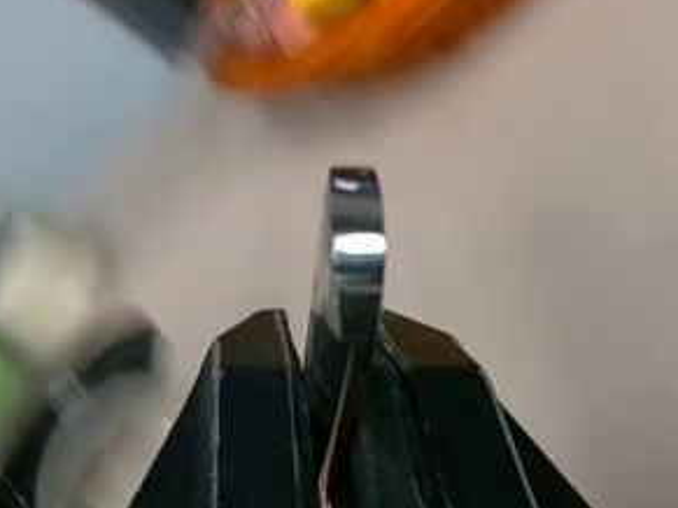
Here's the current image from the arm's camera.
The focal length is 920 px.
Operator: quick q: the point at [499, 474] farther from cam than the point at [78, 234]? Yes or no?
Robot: no
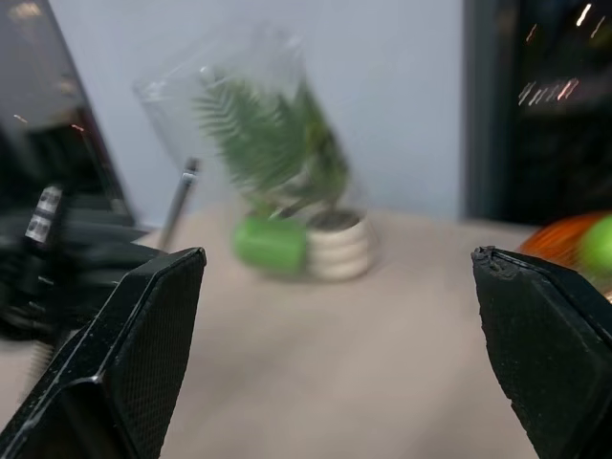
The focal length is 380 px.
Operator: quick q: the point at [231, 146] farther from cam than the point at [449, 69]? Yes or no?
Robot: no
